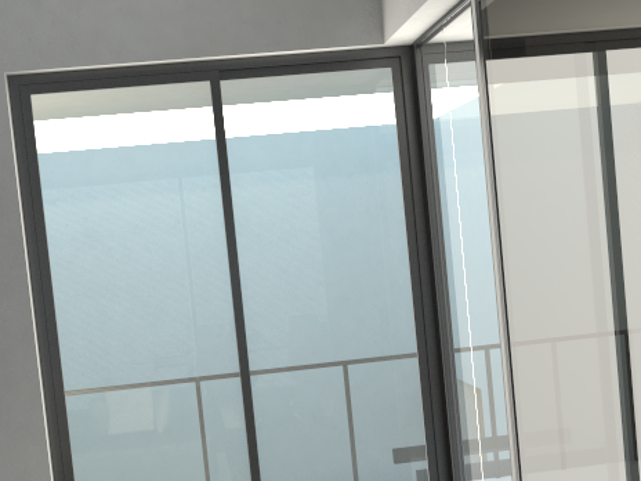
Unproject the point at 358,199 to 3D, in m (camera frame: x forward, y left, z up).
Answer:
(6.29, -0.20, 0.21)

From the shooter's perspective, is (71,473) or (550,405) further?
(71,473)

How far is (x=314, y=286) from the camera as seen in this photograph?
6.27 metres

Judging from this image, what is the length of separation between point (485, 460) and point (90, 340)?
2047 mm

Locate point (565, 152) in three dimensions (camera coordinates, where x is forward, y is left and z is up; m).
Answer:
(4.01, -0.80, 0.28)

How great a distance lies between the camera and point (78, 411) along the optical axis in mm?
6093

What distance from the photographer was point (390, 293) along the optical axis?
6.31m

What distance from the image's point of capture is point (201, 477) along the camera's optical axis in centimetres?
616

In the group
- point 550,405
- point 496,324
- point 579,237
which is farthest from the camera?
point 496,324

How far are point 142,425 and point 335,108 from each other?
6.14ft

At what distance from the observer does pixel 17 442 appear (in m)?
5.96

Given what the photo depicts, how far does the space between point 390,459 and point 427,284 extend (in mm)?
932

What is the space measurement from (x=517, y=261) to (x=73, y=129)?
98.6 inches

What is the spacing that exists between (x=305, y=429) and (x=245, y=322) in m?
0.63

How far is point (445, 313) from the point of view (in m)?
6.09

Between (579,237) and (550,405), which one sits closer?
(579,237)

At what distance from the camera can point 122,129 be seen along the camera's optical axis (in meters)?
6.14

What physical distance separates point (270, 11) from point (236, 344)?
166 centimetres

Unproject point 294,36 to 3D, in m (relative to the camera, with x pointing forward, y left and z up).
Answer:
(6.14, 0.12, 1.00)

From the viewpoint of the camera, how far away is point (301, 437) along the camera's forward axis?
246 inches

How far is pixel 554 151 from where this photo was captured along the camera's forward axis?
13.5ft

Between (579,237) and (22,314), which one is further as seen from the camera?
(22,314)

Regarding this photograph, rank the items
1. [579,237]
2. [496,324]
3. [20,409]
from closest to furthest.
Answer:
[579,237] < [496,324] < [20,409]
